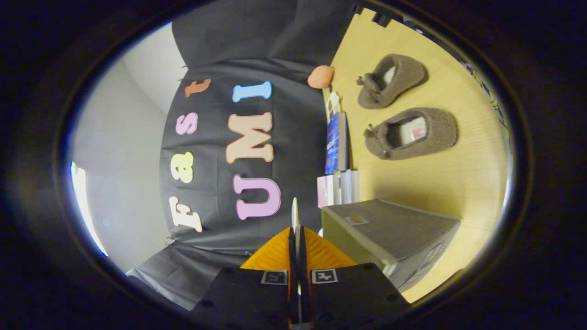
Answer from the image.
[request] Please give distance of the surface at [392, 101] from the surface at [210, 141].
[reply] 1.045 meters.
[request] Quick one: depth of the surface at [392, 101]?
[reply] 0.279 meters.
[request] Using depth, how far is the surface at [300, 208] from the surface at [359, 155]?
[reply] 0.597 meters.
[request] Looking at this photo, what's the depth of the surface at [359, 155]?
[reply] 0.508 meters.
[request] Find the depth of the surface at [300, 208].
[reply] 0.949 meters.
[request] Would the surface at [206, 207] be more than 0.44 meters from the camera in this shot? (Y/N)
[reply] Y.
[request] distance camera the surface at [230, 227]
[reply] 0.914 meters.
